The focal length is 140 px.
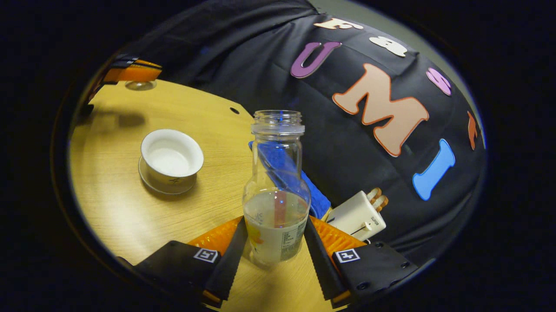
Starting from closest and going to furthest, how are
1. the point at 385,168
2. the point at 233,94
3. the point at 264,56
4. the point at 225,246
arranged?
the point at 225,246 → the point at 385,168 → the point at 264,56 → the point at 233,94

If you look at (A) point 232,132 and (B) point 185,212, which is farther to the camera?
(A) point 232,132

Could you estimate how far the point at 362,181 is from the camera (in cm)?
46.1

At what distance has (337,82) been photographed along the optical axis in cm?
46.0

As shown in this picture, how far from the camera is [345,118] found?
1.552ft

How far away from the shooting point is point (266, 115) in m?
0.08

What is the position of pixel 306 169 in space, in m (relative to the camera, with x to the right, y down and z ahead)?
(0.115, 0.048, 0.581)

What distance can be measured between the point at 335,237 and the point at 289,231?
3.8 cm

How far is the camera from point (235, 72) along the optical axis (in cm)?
54.9

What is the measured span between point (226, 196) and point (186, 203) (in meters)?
0.09

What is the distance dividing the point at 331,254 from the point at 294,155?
8.1 cm

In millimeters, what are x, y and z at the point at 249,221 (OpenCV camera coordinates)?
(-23, 54, 96)

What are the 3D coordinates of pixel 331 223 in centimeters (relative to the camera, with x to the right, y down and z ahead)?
(14.9, 20.4, 33.4)

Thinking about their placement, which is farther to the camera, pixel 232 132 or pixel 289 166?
pixel 232 132

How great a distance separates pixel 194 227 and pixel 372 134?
1.928ft

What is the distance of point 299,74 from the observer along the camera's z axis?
0.54 m

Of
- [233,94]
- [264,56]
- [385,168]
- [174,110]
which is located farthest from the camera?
[233,94]

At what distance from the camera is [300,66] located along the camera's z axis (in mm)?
519

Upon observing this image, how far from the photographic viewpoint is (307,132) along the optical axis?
563 millimetres

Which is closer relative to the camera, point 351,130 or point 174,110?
point 174,110

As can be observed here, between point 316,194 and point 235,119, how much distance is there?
462 millimetres

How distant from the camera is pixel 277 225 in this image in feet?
0.29

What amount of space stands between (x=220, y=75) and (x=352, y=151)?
75.8 centimetres
